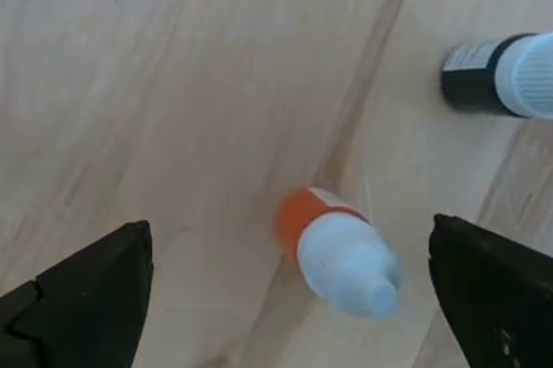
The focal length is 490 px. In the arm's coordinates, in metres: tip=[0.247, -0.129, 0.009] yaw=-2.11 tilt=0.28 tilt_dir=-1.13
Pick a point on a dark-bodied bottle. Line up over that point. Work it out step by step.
Dark-bodied bottle: at (540, 73)
Going straight down, the gripper lands at: (278, 220)
Error right in the picture ≈ 0.049 m
Error up in the picture ≈ 0.034 m
Picture right, in the arm's axes = (cos(yaw), sin(yaw)) = (cos(-2.11), sin(-2.11)) = (-0.513, -0.858)
Picture up, in the arm's axes = (-sin(yaw), cos(yaw)) = (0.858, -0.513)
Move = error right × picture right + error up × picture up = 0.049 × (-0.513, -0.858) + 0.034 × (0.858, -0.513) = (0.004, -0.059) m
New position = tip + move = (0.247, -0.129) + (0.004, -0.059) = (0.251, -0.188) m
Length of the move = √(0.004² + (-0.059)²) = 0.059 m
Already lined up (within 0.02 m)? 0.059 ≥ 0.02, so no
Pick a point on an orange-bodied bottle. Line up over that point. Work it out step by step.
Orange-bodied bottle: at (336, 252)
Going straight down, the gripper lands at: (278, 220)
Error right in the picture ≈ 0.008 m
Error up in the picture ≈ -0.001 m
Picture right, in the arm's axes = (cos(yaw), sin(yaw)) = (cos(-2.11), sin(-2.11)) = (-0.513, -0.858)
Picture up, in the arm's axes = (-sin(yaw), cos(yaw)) = (0.858, -0.513)
Move = error right × picture right + error up × picture up = 0.008 × (-0.513, -0.858) + (-0.001) × (0.858, -0.513) = (-0.005, -0.006) m
New position = tip + move = (0.247, -0.129) + (-0.005, -0.006) = (0.242, -0.135) m
Length of the move = √((-0.005)² + (-0.006)²) = 0.008 m
Already lined up (within 0.02 m)? 0.008 < 0.02, so yes
